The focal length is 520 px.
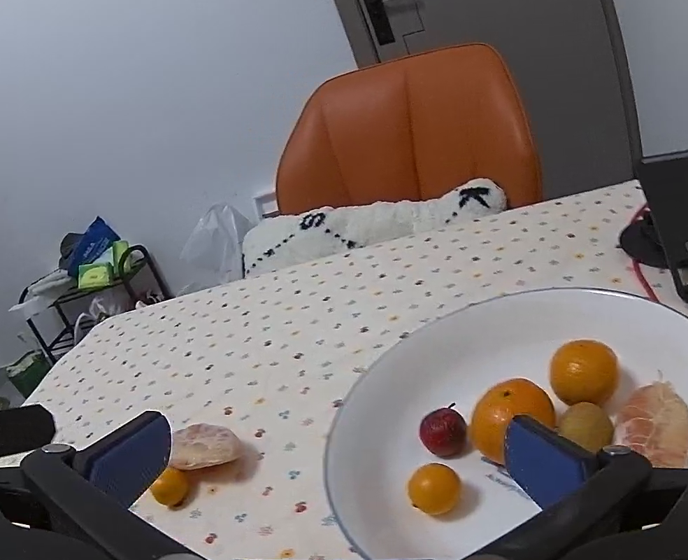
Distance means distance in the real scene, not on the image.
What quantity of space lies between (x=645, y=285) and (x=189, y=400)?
0.366 m

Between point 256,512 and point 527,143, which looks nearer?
point 256,512

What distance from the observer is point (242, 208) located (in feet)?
6.134

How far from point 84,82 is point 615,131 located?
1.935 metres

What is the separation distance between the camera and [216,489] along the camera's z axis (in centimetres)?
30.4

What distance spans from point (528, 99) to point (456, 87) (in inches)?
39.06

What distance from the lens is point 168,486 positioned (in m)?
0.296

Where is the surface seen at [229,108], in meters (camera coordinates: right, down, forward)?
(-0.394, -0.597, 1.719)

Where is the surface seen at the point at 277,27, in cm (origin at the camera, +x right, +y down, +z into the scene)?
(-21.4, -83.0, 157.2)

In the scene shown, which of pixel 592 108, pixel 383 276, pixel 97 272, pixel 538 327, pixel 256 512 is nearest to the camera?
pixel 256 512

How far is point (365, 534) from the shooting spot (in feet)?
0.675

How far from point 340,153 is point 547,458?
32.69 inches

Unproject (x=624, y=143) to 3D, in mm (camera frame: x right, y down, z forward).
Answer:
(980, -483, 1601)

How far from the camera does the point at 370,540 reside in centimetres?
20.1

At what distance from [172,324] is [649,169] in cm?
49.2

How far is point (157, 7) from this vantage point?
1.559m

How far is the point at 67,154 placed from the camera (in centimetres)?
184.6

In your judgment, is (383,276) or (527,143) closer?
(383,276)

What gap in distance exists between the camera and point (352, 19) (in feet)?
5.013

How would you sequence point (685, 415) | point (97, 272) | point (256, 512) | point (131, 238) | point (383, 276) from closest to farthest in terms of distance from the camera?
point (685, 415) < point (256, 512) < point (383, 276) < point (97, 272) < point (131, 238)

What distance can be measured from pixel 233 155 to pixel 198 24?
1.606ft

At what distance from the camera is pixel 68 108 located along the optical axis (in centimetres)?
175.6

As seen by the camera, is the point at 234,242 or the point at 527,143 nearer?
the point at 527,143
